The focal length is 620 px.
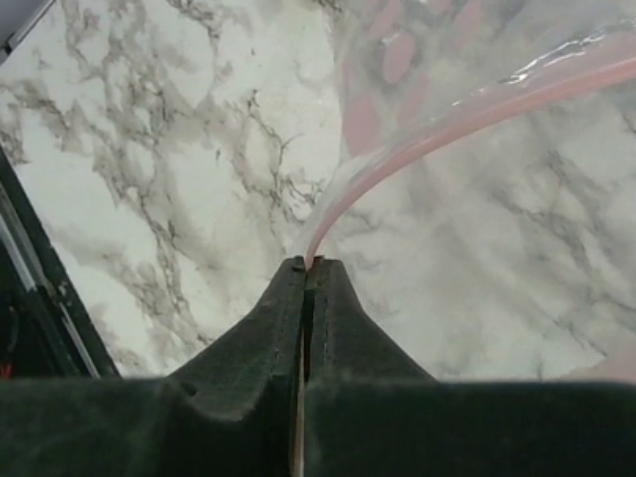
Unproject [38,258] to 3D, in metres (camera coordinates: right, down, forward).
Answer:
(-0.240, 0.017, 0.540)

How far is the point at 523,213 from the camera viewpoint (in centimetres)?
36.3

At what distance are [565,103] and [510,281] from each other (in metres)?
0.112

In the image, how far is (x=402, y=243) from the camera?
39.5cm

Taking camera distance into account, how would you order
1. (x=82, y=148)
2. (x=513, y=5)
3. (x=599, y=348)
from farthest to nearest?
(x=82, y=148) → (x=513, y=5) → (x=599, y=348)

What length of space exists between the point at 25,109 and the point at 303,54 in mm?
292

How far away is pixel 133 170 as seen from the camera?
0.505 metres

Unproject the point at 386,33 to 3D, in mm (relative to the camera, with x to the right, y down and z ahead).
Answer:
(48, -143, 421)

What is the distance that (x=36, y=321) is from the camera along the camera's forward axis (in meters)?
0.521

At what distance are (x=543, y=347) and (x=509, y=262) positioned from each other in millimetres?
52

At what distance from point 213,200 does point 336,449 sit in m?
0.442

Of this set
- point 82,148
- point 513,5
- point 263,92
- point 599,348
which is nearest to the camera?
point 599,348

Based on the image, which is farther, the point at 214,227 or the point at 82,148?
the point at 82,148

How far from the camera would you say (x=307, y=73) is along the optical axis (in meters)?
0.444

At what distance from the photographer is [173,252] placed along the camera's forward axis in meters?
0.475

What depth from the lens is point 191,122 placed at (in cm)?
48.6

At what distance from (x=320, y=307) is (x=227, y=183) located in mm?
362

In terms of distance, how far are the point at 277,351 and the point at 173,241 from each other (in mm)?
400

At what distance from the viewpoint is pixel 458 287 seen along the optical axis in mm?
375

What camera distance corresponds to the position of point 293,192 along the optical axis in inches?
17.12

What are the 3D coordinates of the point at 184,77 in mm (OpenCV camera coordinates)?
(-107, -130, 496)

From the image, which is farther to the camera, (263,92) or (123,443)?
(263,92)
